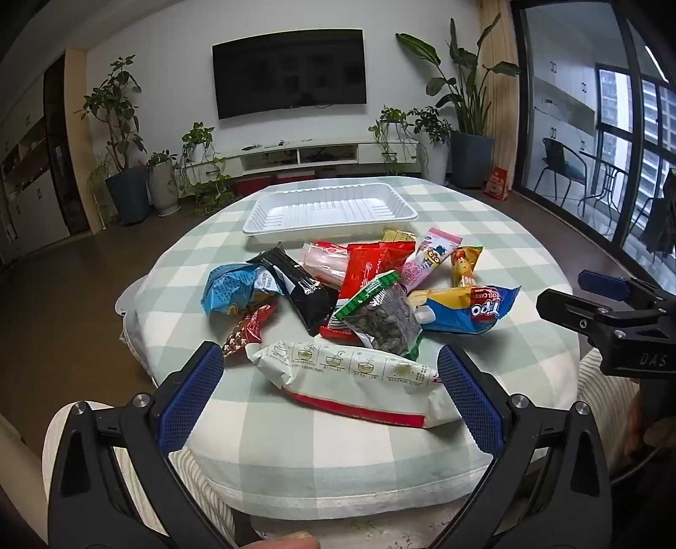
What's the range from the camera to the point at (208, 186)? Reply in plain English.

Somewhere near 206.6 cm.

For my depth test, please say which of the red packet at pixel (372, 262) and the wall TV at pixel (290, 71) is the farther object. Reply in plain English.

I think the wall TV.

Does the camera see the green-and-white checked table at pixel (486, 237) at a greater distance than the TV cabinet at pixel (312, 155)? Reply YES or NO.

NO

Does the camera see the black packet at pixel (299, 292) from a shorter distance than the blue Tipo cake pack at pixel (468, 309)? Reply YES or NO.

NO

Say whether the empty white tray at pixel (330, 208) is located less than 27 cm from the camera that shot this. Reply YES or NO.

NO

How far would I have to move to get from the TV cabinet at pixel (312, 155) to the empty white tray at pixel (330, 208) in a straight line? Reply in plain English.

189.7 cm

